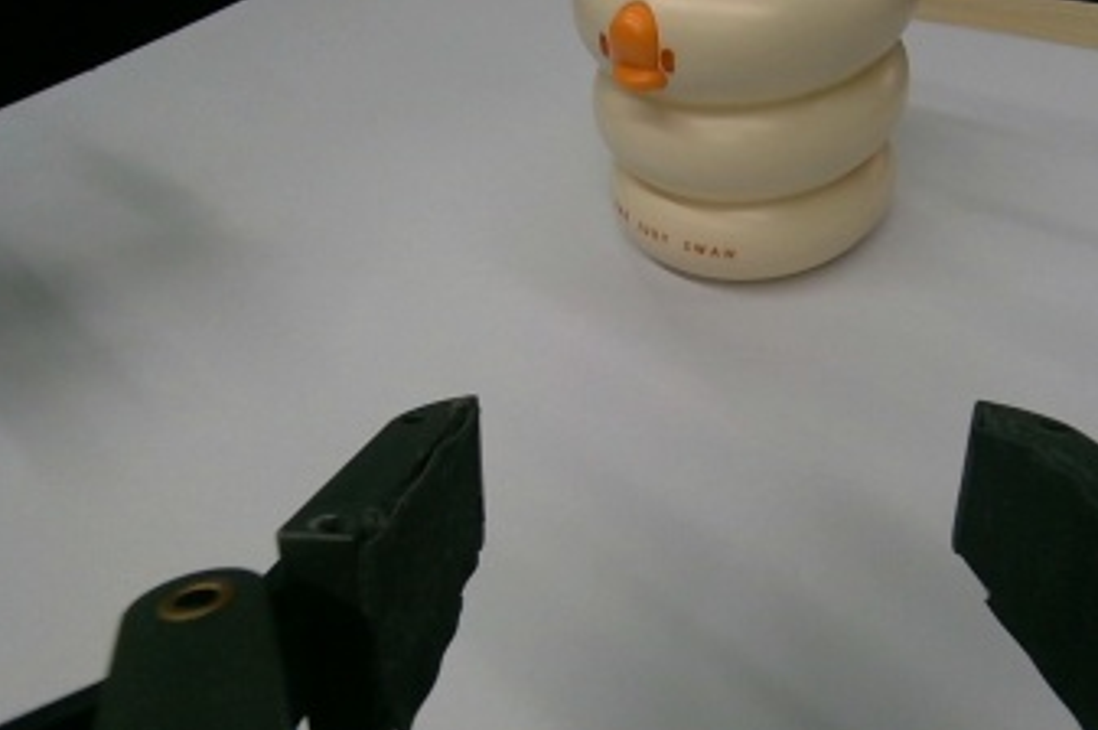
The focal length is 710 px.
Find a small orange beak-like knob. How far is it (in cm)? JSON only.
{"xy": [630, 43], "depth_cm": 18.4}
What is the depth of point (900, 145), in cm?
28.0
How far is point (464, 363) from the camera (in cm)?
23.7
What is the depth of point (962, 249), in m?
0.236
